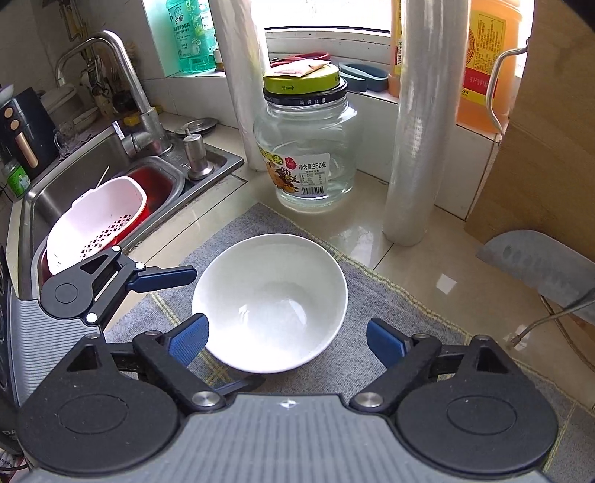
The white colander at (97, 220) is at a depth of 44.1 centimetres.
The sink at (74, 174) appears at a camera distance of 63.6 centimetres.
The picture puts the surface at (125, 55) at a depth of 31.8 centimetres.
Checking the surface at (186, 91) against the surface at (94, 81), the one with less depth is the surface at (186, 91).
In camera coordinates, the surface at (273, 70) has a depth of 22.1 centimetres.
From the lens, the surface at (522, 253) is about 15.6 centimetres away.
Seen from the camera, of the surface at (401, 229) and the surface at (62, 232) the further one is the surface at (62, 232).
